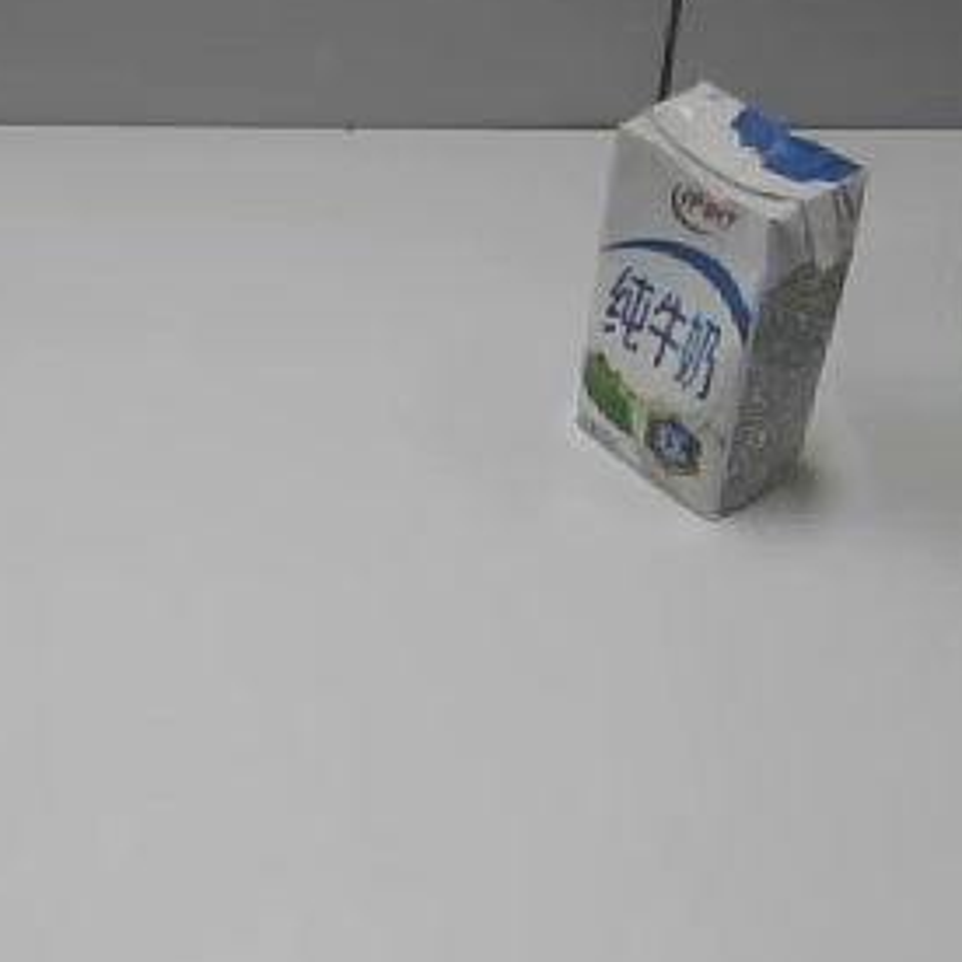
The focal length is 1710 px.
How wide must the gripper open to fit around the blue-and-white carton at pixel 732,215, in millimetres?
71 mm.
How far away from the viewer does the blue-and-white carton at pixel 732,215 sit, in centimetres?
46.2 cm.
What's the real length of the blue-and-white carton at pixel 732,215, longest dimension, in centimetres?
11.2 cm.
